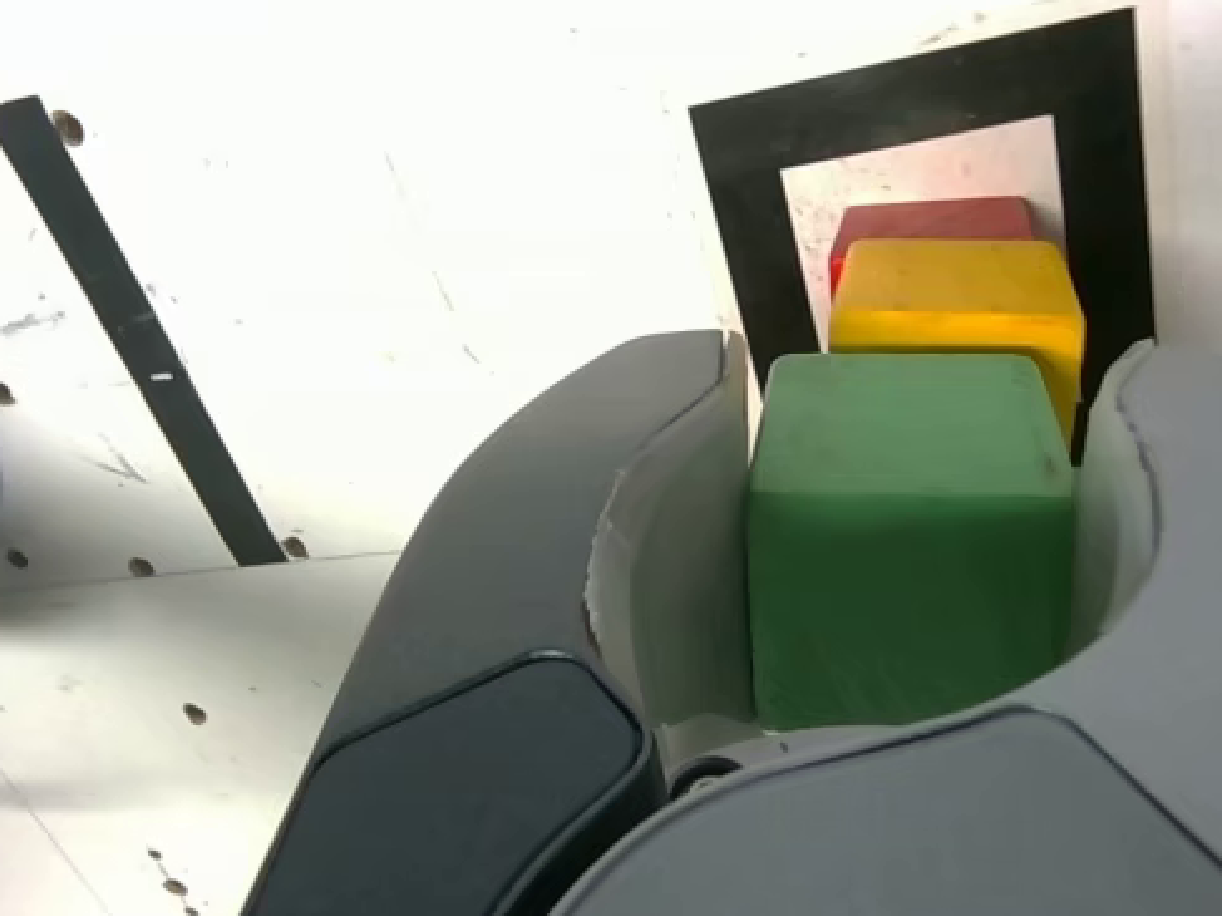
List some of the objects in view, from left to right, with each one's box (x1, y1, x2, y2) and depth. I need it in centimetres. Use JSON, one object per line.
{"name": "yellow block", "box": [828, 241, 1084, 437], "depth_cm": 15.8}
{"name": "red block", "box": [828, 196, 1034, 294], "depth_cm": 21.3}

